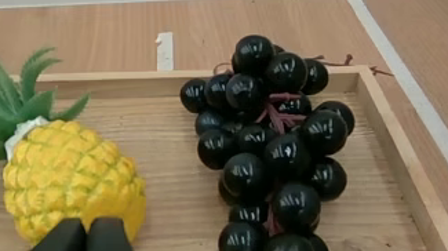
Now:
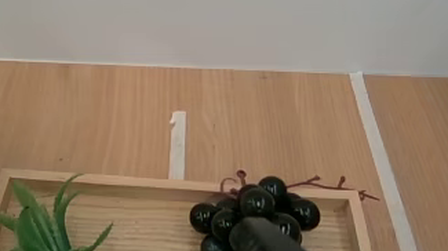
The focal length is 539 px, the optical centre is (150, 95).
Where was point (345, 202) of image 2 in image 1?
[355, 76]
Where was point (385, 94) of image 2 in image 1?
[385, 5]
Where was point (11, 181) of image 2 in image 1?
out of view
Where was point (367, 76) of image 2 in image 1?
out of view
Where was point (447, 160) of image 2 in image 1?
out of view
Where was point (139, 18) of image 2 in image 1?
out of view
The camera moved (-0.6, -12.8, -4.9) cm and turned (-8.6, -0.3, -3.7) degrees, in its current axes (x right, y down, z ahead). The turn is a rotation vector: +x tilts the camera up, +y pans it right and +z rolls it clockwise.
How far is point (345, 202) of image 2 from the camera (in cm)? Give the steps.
Match in image 1: (355, 76)
Lens distortion: small
Corrected for the turn = (355, 76) rotated by (8.6, 0.3, 3.7) degrees = (365, 8)
Parallax in y = 8 - 202 = -194 px
Pixels from centre = 8 - 95 = -87 px
Depth = (focal length * move down - pixels from centre * move ahead) / parallax = (539 * (-12.8) - (-87) * (-4.9)) / (-194) = (-6899.2 - 426.3) / (-194) = -7325.5 / (-194) = 37.8 cm
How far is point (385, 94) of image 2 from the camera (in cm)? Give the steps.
Match in image 1: (385, 5)
Lens distortion: small
Corrected for the turn = (385, 5) rotated by (8.6, 0.3, 3.7) degrees = (405, -65)
Parallax in y = -65 - 94 = -159 px
Pixels from centre = -65 - 95 = -160 px
Depth = (focal length * move down - pixels from centre * move ahead) / parallax = (539 * (-12.8) - (-160) * (-4.9)) / (-159) = (-6899.2 - 784) / (-159) = -7683.2 / (-159) = 48.3 cm
